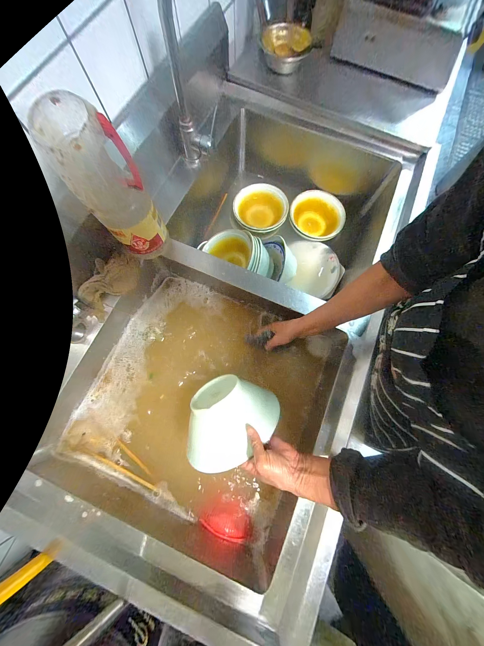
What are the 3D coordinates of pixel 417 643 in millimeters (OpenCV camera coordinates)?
(277, 505, 335)

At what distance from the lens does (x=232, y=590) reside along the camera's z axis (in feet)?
1.199

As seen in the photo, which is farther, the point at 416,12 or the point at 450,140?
the point at 450,140

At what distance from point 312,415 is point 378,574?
30.4 cm

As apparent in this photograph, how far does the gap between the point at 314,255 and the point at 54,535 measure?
0.935 metres

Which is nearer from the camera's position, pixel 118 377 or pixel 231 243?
pixel 118 377

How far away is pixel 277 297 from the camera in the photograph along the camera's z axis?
0.493 meters

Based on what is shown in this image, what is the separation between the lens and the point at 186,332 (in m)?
0.570

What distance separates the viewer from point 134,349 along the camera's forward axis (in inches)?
21.65

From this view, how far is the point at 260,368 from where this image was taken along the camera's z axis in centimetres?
55.9

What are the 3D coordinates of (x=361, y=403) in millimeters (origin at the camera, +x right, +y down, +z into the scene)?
(244, 165, 434)

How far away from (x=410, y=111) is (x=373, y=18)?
241 mm

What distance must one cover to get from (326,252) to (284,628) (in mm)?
884

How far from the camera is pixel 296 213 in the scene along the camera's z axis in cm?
79.4

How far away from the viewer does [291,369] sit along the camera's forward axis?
1.816 ft

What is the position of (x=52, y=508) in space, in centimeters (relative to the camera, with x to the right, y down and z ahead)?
(-33.8, 33.0, 37.8)

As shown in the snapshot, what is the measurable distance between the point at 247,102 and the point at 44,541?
1.117m

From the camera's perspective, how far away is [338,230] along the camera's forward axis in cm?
76.1

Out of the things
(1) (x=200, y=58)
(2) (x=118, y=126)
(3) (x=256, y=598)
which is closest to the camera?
(3) (x=256, y=598)

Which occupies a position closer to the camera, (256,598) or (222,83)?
(256,598)

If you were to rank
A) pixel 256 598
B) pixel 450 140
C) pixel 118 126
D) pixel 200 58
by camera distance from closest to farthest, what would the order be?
pixel 256 598 < pixel 118 126 < pixel 200 58 < pixel 450 140

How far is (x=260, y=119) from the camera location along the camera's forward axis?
2.218ft

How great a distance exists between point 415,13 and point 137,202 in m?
0.864
